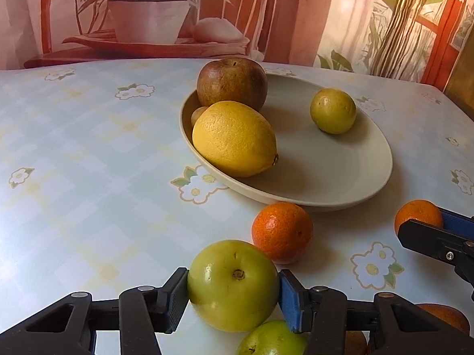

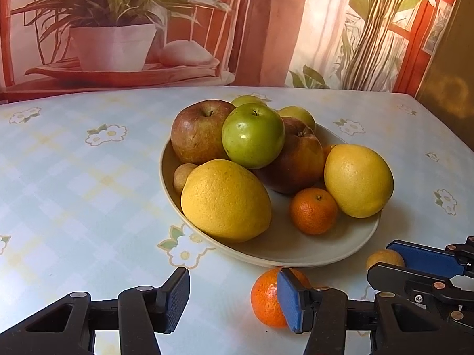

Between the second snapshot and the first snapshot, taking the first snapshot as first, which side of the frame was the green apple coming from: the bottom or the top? the bottom
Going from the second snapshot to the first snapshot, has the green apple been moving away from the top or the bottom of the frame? the top
